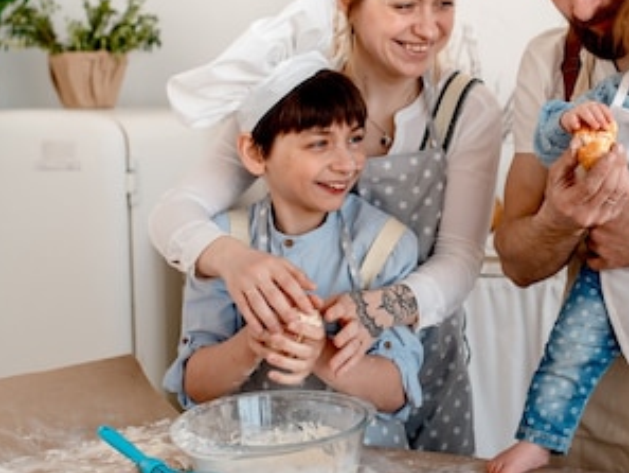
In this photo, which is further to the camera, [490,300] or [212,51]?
[212,51]

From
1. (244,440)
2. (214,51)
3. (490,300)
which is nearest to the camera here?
(244,440)

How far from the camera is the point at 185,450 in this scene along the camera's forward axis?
4.09ft

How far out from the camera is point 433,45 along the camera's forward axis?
1.65 m

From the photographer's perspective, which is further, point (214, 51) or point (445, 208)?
point (214, 51)

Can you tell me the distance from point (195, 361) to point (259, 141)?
0.33 m

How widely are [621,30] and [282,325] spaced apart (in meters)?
0.58

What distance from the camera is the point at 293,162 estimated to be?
1.62 m

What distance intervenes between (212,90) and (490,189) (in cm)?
45

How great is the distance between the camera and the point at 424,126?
5.60 ft

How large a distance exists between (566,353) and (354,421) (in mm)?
316

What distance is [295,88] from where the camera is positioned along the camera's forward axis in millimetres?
1642

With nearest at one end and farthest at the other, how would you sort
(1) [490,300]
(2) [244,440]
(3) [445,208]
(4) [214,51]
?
(2) [244,440], (3) [445,208], (1) [490,300], (4) [214,51]

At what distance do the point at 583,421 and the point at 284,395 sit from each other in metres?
0.45

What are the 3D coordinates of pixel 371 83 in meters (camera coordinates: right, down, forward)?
(0.09, -0.24, 1.75)

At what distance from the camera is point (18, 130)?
3001mm

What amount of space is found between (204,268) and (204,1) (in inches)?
85.0

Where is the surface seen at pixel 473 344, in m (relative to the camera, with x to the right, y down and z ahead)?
(0.38, 0.26, 2.70)

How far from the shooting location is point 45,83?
155 inches

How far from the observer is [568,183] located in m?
1.40

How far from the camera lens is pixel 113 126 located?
9.54ft

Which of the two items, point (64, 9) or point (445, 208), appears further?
point (64, 9)

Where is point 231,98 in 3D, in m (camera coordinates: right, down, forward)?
(-0.13, -0.21, 1.77)
